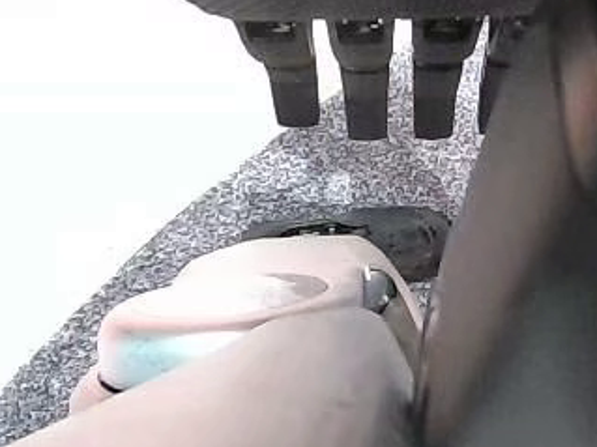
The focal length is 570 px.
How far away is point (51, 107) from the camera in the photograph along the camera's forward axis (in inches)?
19.93

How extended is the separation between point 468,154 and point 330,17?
417mm

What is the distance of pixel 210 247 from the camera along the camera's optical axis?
49.8 centimetres

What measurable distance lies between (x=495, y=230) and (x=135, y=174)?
460 millimetres

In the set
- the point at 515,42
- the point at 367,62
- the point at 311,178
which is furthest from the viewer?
the point at 311,178

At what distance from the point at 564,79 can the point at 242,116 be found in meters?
0.45

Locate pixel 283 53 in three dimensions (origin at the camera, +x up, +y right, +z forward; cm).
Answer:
(4.4, -0.4, 14.6)

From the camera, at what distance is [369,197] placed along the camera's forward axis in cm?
48.6

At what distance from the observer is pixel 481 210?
0.07m

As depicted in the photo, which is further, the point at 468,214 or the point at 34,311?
the point at 34,311

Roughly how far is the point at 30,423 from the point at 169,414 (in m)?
0.44

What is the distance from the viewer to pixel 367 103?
21.6 centimetres

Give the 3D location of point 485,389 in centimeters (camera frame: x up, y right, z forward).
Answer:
(-2.7, 3.0, 9.0)

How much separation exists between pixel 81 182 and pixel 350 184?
0.22 meters

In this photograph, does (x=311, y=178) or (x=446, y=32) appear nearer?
(x=446, y=32)

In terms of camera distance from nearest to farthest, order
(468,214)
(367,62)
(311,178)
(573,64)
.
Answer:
(573,64), (468,214), (367,62), (311,178)

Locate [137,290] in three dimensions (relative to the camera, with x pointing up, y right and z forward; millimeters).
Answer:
(-54, -128, 501)

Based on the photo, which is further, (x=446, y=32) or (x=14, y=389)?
(x=14, y=389)

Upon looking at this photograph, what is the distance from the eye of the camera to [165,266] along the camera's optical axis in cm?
50.0

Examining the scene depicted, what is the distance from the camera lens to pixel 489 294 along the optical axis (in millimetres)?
76

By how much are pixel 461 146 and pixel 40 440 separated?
1.414 feet

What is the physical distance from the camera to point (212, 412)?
120mm

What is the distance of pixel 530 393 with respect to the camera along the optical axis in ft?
0.28
